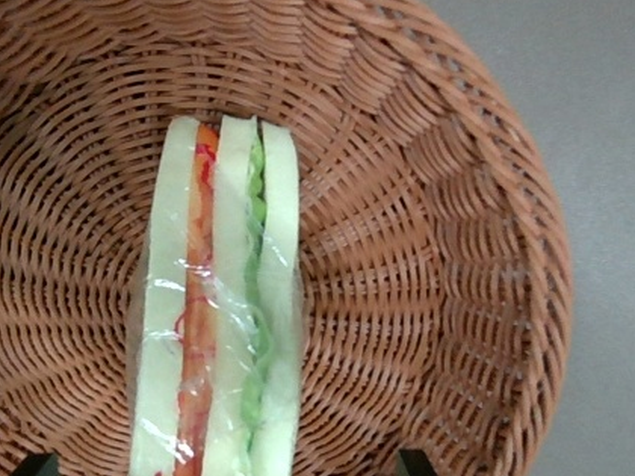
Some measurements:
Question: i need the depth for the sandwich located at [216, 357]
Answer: 18 cm

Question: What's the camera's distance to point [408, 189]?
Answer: 25 cm

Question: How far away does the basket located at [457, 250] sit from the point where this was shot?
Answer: 25 cm

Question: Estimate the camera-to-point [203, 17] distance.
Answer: 22 cm

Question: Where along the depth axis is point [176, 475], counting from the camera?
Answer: 18 cm

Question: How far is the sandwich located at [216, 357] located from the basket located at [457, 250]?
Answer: 11 cm

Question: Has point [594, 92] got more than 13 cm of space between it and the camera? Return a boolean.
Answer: true

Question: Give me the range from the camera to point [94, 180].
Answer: 24 cm

